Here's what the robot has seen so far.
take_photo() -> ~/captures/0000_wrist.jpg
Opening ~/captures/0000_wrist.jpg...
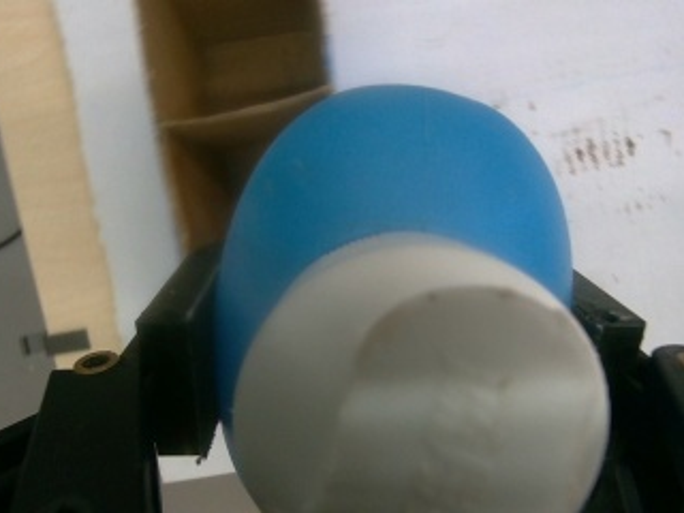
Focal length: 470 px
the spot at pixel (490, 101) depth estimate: 41 cm
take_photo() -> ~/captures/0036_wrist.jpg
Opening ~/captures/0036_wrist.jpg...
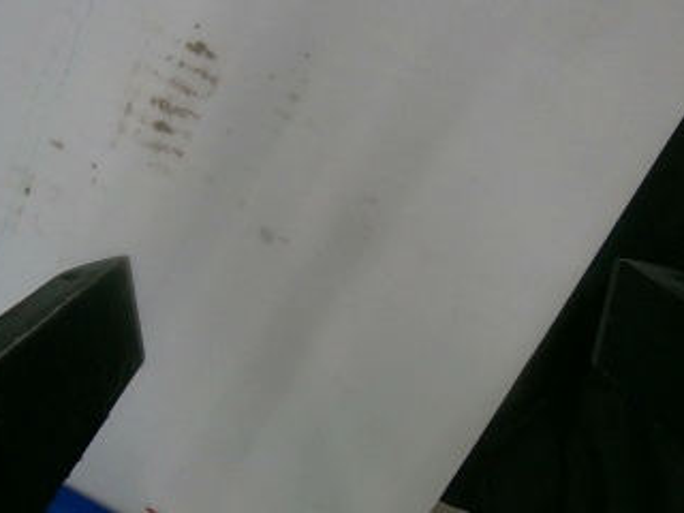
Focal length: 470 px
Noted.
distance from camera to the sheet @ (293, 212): 25 cm
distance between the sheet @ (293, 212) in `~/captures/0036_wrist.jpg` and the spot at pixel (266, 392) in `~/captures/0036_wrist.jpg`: 11 cm
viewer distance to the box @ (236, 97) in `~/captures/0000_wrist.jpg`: 40 cm
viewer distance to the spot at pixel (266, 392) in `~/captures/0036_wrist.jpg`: 27 cm
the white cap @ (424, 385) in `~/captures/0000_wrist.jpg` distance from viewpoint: 6 cm
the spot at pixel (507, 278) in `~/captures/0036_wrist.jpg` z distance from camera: 26 cm
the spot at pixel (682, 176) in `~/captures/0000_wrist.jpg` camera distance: 42 cm
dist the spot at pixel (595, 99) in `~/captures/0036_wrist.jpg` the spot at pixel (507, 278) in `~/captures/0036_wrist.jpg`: 10 cm
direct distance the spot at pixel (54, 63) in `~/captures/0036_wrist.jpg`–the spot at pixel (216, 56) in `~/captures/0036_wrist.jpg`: 9 cm
